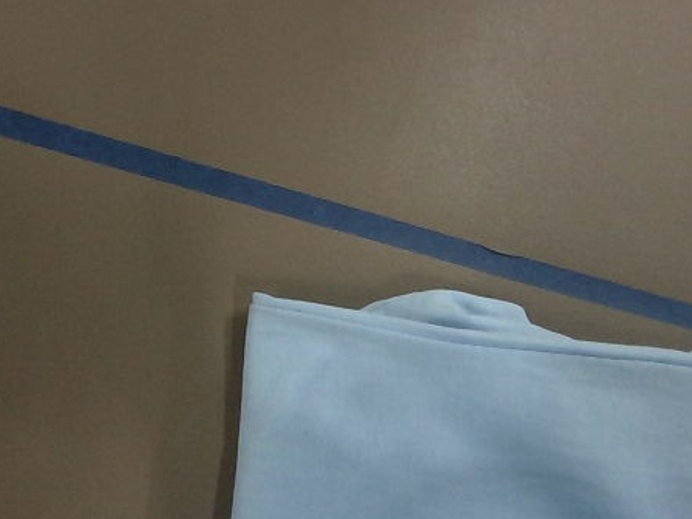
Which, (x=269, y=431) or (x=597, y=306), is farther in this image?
(x=597, y=306)

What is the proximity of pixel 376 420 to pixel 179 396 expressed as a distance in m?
0.065

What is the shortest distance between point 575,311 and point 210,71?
0.535ft

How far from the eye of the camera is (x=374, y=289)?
25.6 cm

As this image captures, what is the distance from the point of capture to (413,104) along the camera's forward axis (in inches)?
10.94

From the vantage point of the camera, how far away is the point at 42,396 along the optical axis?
0.722ft

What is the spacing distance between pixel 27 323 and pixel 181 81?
0.100m

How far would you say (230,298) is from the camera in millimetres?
243

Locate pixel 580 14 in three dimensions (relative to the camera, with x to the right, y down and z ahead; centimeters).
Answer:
(9.9, -10.4, 31.0)

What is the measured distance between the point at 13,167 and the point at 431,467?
0.172m

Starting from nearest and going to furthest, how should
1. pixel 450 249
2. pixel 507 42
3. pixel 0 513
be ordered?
pixel 0 513 < pixel 450 249 < pixel 507 42

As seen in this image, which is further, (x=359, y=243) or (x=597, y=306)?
(x=597, y=306)

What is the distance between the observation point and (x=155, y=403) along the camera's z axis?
9.03 inches

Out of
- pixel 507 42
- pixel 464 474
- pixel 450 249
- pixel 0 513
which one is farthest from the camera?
pixel 507 42

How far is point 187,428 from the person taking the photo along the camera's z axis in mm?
231

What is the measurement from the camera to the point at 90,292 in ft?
0.757

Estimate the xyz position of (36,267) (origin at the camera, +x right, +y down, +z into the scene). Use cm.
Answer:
(-10.0, 0.3, 22.8)

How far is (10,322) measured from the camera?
22.2 cm

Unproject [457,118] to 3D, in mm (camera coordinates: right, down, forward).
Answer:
(44, -55, 282)

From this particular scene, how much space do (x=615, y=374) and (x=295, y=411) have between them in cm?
11.9

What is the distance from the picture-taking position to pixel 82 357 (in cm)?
22.6

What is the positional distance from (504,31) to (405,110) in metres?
0.059

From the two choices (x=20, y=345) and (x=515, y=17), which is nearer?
(x=20, y=345)
